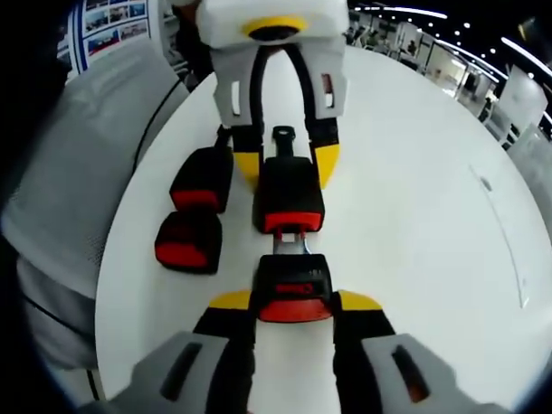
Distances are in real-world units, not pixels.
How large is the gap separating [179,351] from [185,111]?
0.369m

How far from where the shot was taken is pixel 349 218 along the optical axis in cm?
16.9

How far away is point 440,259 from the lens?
0.137 m

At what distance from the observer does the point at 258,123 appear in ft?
0.441

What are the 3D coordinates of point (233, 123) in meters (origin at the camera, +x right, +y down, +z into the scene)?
(-0.032, -0.063, 0.132)

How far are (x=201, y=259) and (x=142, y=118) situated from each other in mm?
288

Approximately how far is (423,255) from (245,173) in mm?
188

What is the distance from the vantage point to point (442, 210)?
171 mm

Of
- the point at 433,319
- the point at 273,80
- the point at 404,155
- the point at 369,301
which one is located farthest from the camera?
the point at 273,80

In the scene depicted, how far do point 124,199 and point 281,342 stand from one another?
0.772 feet

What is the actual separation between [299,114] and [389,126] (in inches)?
6.37

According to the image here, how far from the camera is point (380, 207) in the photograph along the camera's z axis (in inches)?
6.89

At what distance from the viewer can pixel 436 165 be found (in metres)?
0.218

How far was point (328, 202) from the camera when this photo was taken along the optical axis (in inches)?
7.06

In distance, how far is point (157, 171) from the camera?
8.28 inches

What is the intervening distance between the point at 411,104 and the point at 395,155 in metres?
0.300

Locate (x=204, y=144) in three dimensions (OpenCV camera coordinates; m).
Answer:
(-0.097, -0.084, 0.235)

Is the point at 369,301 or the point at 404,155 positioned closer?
the point at 369,301

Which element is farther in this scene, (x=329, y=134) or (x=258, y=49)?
(x=329, y=134)

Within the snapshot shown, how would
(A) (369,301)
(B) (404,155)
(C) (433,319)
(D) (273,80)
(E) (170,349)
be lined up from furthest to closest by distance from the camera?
(D) (273,80) > (B) (404,155) > (C) (433,319) > (A) (369,301) > (E) (170,349)

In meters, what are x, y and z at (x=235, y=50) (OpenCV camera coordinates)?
(-0.029, -0.104, 0.093)

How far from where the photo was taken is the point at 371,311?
7.5cm

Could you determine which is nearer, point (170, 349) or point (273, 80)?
point (170, 349)
